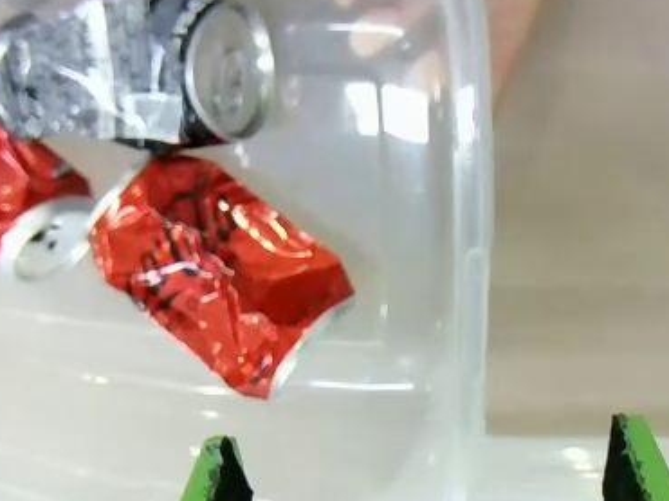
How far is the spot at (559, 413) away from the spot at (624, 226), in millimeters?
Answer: approximately 121 millimeters
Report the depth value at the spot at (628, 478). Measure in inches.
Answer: approximately 4.3 inches
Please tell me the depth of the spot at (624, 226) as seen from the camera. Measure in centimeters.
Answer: approximately 32.5 centimeters
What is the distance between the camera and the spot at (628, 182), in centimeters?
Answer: approximately 31.9 centimeters
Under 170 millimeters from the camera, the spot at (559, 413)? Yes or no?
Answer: no
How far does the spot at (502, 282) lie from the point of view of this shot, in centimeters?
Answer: approximately 35.6 centimeters
